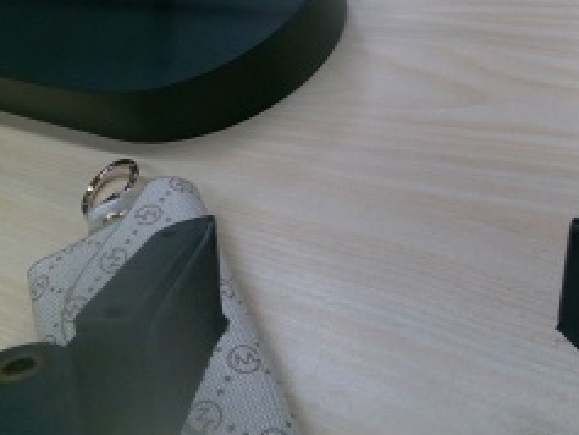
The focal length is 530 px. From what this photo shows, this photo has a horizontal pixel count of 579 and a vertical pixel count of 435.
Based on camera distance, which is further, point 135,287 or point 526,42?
point 526,42

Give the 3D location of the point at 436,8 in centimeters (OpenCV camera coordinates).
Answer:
(6.8, -9.7, 24.0)

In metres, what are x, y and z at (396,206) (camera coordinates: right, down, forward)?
(0.038, -0.004, 0.182)

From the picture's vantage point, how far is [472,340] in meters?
0.147

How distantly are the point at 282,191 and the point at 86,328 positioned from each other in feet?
0.445

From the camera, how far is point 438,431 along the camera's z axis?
136 millimetres

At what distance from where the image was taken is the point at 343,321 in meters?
0.163

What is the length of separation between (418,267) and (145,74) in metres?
0.172

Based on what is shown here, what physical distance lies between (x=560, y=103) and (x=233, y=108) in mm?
128

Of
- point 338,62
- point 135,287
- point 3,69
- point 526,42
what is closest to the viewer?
point 135,287

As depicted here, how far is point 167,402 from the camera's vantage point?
76 millimetres

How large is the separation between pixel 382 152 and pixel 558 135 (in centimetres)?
6.3

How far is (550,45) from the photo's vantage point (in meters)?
0.206

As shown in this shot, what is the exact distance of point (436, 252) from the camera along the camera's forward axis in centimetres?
16.7

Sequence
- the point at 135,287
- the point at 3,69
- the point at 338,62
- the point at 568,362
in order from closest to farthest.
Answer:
the point at 135,287 → the point at 568,362 → the point at 338,62 → the point at 3,69

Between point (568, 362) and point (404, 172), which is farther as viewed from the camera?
point (404, 172)

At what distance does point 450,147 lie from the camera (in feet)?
0.624

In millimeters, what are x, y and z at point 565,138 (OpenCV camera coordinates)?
(97, -28, 178)

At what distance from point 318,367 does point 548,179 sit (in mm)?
98

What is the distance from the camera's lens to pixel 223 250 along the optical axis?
0.629ft

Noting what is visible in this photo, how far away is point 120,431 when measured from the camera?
72 mm

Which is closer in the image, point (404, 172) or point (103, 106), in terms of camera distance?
point (404, 172)

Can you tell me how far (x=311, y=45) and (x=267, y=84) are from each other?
0.027 meters
